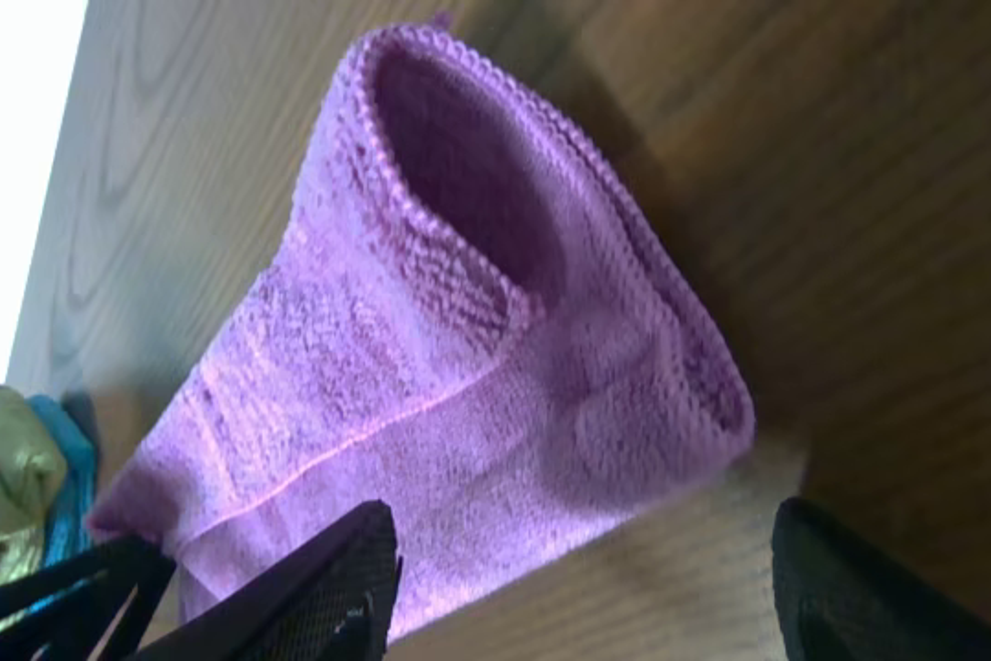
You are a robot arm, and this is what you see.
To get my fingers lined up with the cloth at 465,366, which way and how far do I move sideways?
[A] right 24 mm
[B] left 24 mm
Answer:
B
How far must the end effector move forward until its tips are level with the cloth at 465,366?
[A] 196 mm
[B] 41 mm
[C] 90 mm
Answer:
B
